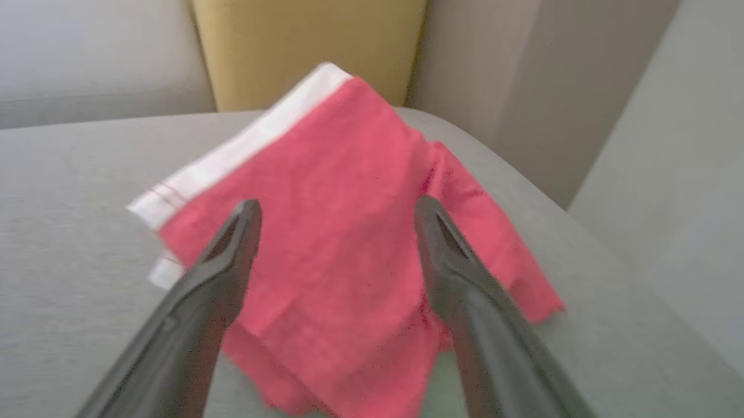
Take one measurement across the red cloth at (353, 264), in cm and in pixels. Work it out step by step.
Real size: about 13.1 cm
Edge pixels: (273, 140), (427, 379)
Apparent size = sqrt((427 - 273)^2 + (379 - 140)^2) = 284 px
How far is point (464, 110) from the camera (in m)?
0.549
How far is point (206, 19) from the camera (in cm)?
56.6
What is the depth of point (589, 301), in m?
0.258
